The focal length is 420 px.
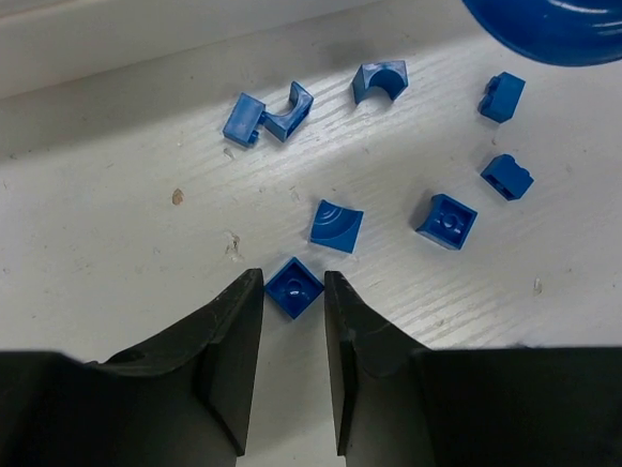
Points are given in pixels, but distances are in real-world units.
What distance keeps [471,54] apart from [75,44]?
14.1 cm

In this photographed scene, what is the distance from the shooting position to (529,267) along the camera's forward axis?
0.17 meters

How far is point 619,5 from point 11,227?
177mm

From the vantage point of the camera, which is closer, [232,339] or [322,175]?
[232,339]

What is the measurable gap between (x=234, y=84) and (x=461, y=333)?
12.8 cm

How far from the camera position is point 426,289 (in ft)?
0.53

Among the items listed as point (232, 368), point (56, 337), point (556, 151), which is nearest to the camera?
point (232, 368)

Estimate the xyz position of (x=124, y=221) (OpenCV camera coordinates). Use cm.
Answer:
(-6.7, -0.4, 15.0)

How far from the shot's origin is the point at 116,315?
5.87 inches

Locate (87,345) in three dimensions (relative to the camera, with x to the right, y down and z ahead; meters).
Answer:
(-0.079, 0.040, 0.148)

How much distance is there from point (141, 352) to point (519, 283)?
0.14 m

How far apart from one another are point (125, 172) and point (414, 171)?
0.11 meters

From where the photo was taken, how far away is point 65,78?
14.3 centimetres

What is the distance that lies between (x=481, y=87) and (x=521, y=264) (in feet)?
0.24

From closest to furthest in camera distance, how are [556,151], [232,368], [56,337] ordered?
[232,368], [56,337], [556,151]

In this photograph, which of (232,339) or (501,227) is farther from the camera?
(501,227)

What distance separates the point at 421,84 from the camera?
16.2cm

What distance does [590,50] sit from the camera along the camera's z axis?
0.214ft

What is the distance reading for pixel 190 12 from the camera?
4.88 inches

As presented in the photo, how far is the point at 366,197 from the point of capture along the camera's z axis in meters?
0.16

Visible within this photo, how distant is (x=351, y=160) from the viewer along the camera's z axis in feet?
0.52

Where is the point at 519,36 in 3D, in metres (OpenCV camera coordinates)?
(0.033, -0.031, 0.066)

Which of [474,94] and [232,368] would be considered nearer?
[232,368]
